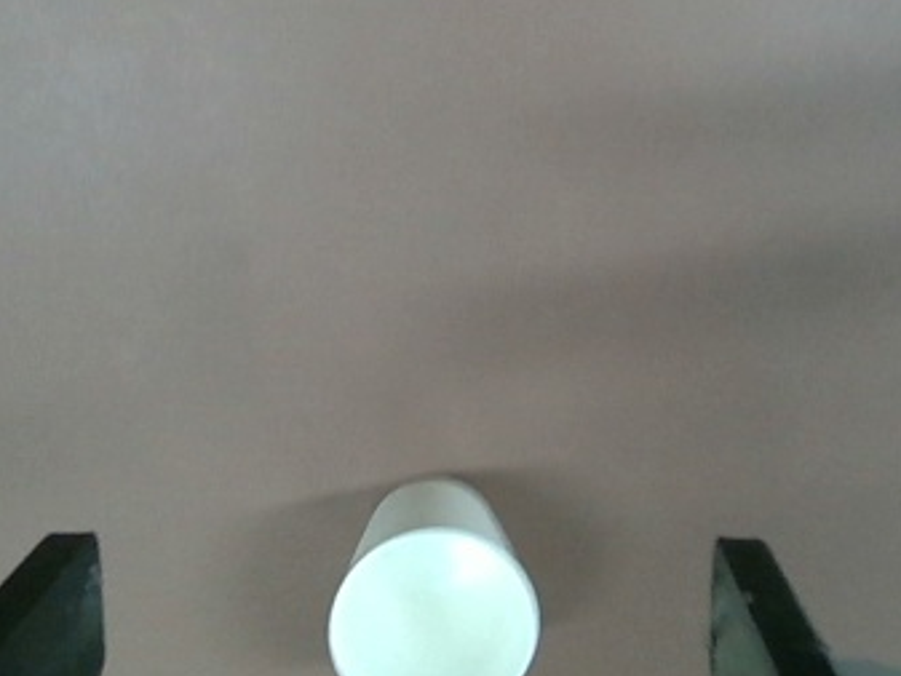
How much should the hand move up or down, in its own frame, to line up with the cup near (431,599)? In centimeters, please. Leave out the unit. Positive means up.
-10.1
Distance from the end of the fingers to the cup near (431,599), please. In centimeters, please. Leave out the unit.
22.8
